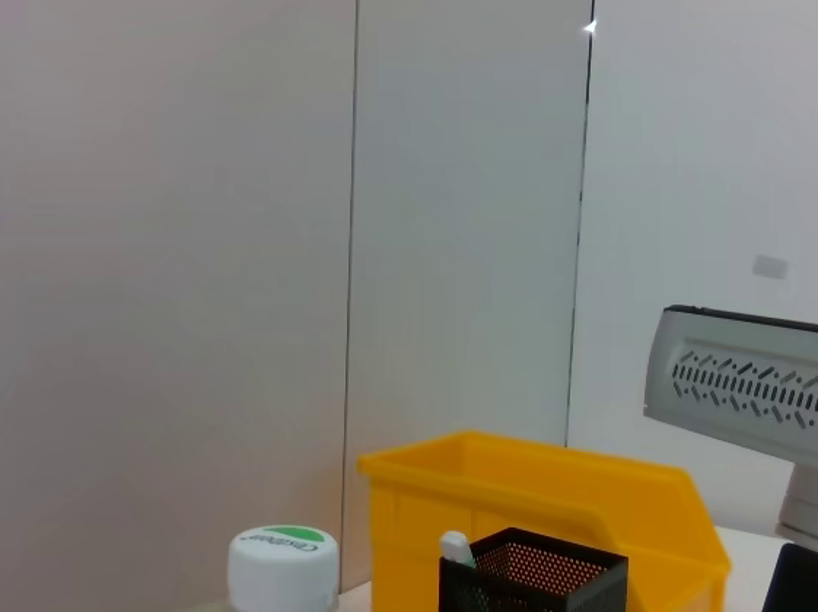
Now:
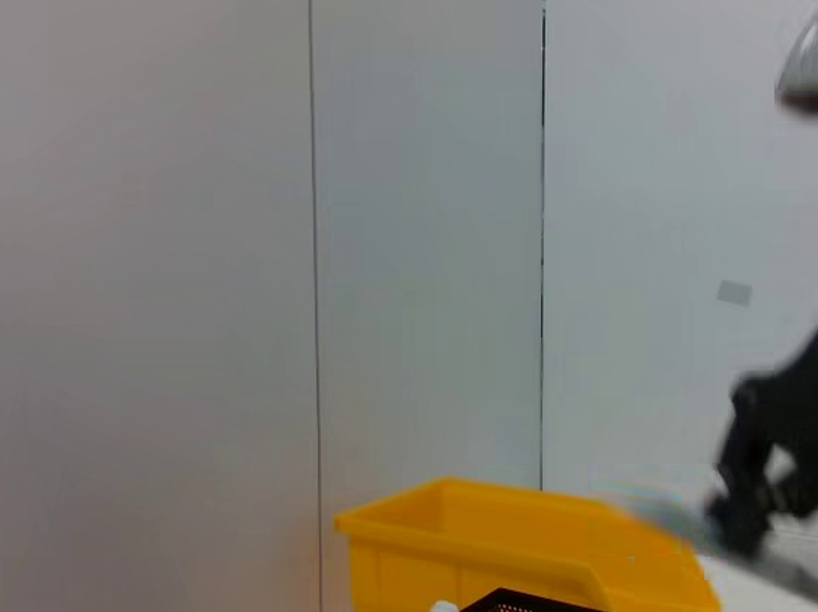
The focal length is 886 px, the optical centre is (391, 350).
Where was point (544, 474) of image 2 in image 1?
[569, 440]
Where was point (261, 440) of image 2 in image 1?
[291, 381]
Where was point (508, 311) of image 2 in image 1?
[541, 275]
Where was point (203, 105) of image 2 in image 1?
[248, 50]
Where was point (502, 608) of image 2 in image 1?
[512, 546]
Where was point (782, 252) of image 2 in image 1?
out of view
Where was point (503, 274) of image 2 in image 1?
[538, 239]
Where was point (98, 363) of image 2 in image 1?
[138, 292]
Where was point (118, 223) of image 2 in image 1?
[162, 159]
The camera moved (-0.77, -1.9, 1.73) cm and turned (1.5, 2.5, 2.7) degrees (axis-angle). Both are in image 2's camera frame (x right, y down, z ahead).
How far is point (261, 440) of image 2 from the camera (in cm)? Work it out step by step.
Same point in image 1: (291, 381)
Lens distortion: small
With the camera's turn undone = (291, 381) rotated by (-1.5, -2.5, -2.7) degrees = (254, 410)
Shift in y = 410 - 440 = -30 px
Pixels from centre = 410 - 350 = 60 px
Depth = (focal length · move down - pixels from centre · move ahead) / shift = (886 · (-1.9) - 60 · 1.73) / (-30) = (-1683.4 - 103.8) / (-30) = -1787.2 / (-30) = 59.6 cm
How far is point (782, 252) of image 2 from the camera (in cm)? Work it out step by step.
Same point in image 1: out of view, so can't triangulate
Depth ≈ 85.6 cm
